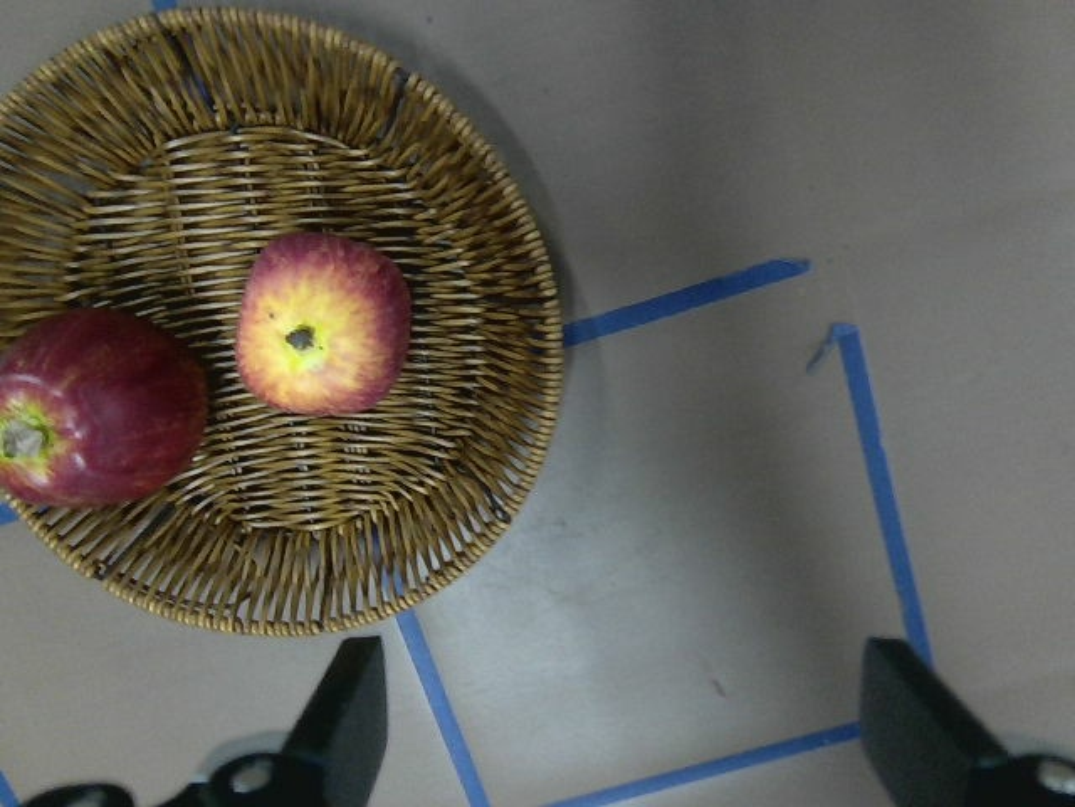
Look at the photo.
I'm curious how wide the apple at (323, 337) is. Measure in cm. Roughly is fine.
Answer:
6 cm
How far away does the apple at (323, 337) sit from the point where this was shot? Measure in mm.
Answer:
278 mm
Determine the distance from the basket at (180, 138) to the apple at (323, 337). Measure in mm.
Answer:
116 mm
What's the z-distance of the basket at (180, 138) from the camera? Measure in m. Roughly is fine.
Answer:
0.32 m
